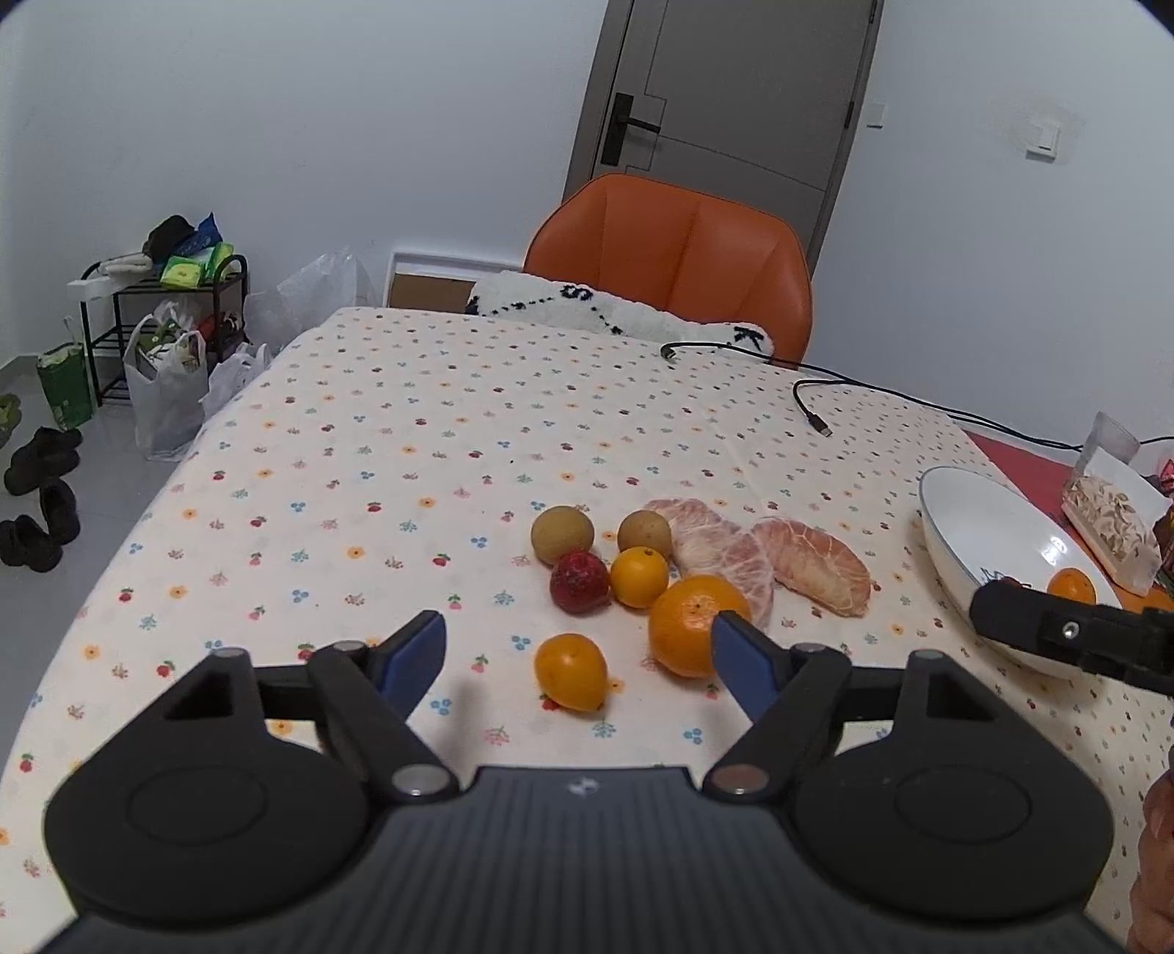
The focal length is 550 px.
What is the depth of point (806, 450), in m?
0.395
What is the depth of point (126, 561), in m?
0.173
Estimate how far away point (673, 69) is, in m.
1.247
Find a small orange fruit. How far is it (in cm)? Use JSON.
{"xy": [569, 664], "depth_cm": 17.4}
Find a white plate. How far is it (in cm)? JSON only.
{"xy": [984, 534], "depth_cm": 32.7}
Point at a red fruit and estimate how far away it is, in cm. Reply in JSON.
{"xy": [580, 584], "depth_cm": 21.0}
